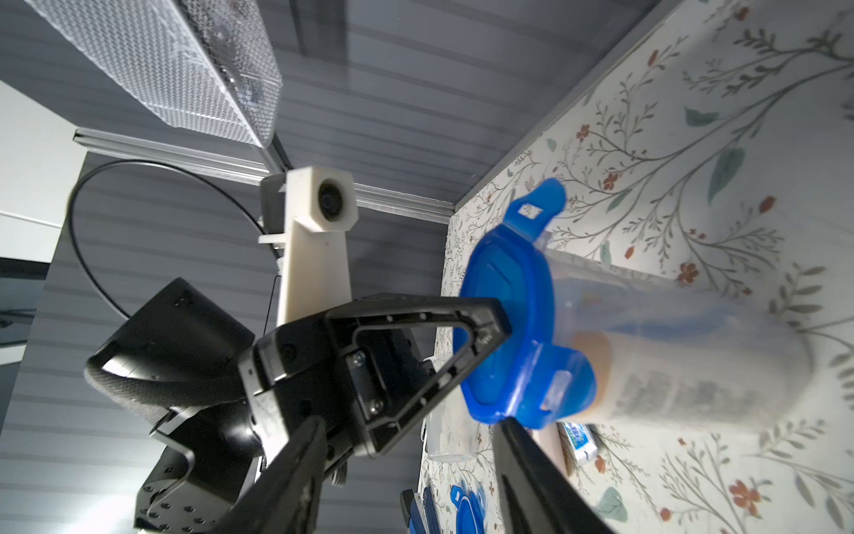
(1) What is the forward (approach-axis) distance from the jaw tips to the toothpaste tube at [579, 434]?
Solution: Roughly 4.1 inches.
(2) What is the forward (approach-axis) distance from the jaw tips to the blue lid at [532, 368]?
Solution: Roughly 0.7 inches.
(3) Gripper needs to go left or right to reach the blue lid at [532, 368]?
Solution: Right.
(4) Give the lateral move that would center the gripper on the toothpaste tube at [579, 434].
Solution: Right: 5.5 inches.
